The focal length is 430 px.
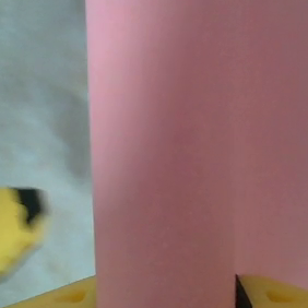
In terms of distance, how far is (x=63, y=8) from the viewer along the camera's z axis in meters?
0.30

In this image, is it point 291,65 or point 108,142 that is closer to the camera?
point 108,142

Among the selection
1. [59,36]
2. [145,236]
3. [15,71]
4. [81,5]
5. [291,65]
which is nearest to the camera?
[145,236]

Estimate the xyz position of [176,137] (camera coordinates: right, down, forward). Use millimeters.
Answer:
(3, -2, 59)

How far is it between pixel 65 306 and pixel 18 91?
330 mm

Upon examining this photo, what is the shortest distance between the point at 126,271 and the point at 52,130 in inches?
11.00

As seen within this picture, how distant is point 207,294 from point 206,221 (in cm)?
1.1

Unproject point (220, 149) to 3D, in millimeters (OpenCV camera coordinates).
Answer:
(10, -1, 63)

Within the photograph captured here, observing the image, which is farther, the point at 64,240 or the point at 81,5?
the point at 64,240

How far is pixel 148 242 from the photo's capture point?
6.2 cm

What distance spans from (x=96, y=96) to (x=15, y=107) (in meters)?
0.35

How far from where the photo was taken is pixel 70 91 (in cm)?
29.8

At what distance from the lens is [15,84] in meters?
0.39

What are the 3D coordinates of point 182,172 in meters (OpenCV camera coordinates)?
(0.004, 0.003, 0.060)

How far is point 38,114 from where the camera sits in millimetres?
350

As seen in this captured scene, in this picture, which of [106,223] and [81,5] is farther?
[81,5]

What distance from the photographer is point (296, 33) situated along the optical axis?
0.487 feet

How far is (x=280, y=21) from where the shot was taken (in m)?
0.15

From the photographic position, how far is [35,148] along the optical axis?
1.184ft

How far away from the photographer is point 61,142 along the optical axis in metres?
0.32

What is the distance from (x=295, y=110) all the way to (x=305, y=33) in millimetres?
27

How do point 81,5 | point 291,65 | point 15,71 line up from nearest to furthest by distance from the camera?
point 291,65
point 81,5
point 15,71

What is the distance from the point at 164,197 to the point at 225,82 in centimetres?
1.9
